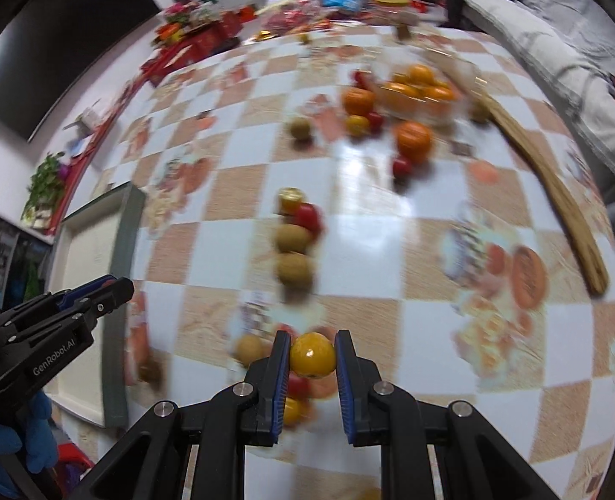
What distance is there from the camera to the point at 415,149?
7.68 inches

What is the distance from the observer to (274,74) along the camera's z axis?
0.34 metres

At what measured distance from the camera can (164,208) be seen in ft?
0.92

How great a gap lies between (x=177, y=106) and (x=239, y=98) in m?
0.16

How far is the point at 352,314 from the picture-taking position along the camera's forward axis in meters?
0.18

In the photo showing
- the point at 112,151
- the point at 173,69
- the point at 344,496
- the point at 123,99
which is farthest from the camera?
the point at 173,69

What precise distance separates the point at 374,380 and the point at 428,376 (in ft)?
0.34

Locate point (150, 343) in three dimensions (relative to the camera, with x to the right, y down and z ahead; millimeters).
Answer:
(-157, 89, 216)

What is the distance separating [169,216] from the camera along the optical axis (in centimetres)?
27.1

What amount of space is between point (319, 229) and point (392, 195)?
0.07 m

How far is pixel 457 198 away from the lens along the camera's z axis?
0.19 meters

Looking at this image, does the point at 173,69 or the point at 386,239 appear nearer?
the point at 386,239

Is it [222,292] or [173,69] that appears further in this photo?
[173,69]

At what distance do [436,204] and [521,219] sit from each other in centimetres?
8.3

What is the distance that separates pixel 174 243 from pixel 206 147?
0.13 m

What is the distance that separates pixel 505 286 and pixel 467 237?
0.05 m

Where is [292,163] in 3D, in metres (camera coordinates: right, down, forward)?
(-0.015, -0.086, 0.251)

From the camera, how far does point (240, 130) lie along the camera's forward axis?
0.30m

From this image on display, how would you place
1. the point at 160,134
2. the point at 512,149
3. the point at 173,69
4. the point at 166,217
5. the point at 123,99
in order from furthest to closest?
the point at 173,69
the point at 123,99
the point at 160,134
the point at 166,217
the point at 512,149

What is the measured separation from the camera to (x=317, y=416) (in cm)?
15.8

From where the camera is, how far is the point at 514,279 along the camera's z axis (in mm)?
156

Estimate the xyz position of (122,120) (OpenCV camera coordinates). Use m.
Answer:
(-1.296, -0.948, 1.344)

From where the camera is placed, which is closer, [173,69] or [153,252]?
[153,252]
